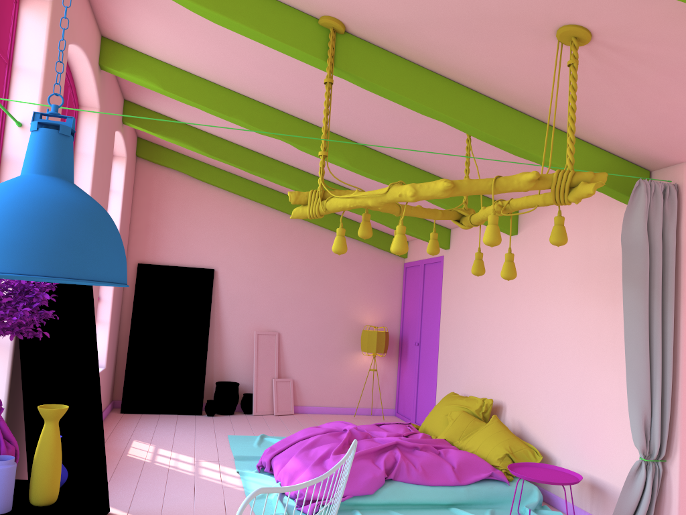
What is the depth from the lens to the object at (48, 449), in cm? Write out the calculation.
Edge pixels: (53, 404), (42, 506)
True size across the line of sight ≈ 41.8 cm
Apparent size = √((53 - 42)² + (506 - 404)²) = 103 px
Focal length ≈ 590 px
Depth = focal length × true size / apparent size = 590 × 41.8 / 103 = 239.4 cm
